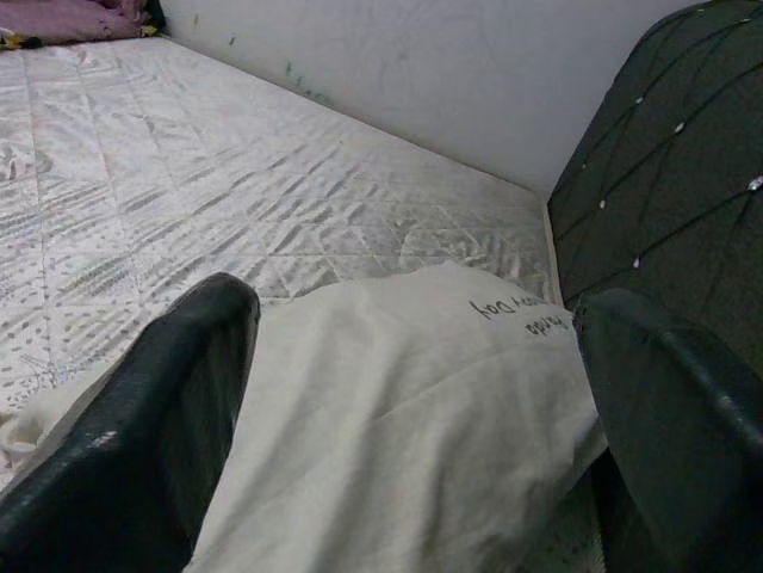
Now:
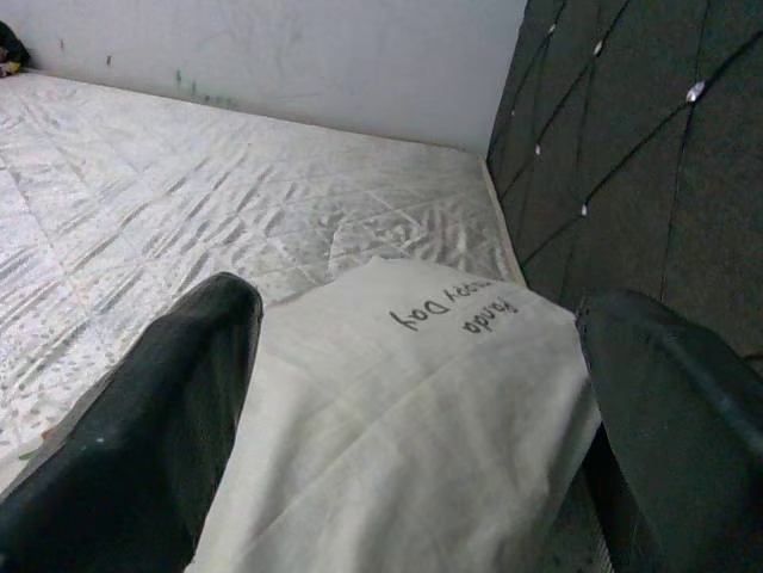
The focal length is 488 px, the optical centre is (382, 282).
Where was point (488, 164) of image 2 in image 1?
[549, 207]
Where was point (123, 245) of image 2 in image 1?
[232, 202]
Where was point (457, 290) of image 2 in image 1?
[521, 299]
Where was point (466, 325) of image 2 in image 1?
[528, 326]
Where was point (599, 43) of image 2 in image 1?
[680, 124]
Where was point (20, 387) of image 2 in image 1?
[152, 294]
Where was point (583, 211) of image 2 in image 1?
[635, 264]
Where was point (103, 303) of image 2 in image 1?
[214, 246]
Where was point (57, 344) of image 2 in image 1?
[180, 269]
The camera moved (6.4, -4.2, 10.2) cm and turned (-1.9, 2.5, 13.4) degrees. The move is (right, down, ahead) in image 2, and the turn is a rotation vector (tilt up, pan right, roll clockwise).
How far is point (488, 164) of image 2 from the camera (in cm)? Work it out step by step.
Match in image 1: (549, 207)
Lens distortion: small
Corrected for the turn = (549, 207) rotated by (1.9, -2.5, -13.4) degrees = (503, 157)
Shift in x = 503 - 488 = 15 px
Pixels from centre = 503 - 382 = 121 px
Depth = (focal length * move right - pixels from centre * move ahead) / shift = (488 * 6.4 - 121 * 10.2) / 15 = (3123.2 - 1234.2) / 15 = 1889 / 15 = 125.9 cm
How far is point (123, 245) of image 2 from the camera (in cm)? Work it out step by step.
Match in image 1: (232, 202)
Lens distortion: small
Corrected for the turn = (232, 202) rotated by (1.9, -2.5, -13.4) degrees = (191, 224)
Shift in x = 191 - 123 = 68 px
Pixels from centre = 191 - 382 = -191 px
Depth = (focal length * move right - pixels from centre * move ahead) / shift = (488 * 6.4 - (-191) * 10.2) / 68 = (3123.2 - (-1948.2)) / 68 = 5071.4 / 68 = 74.6 cm
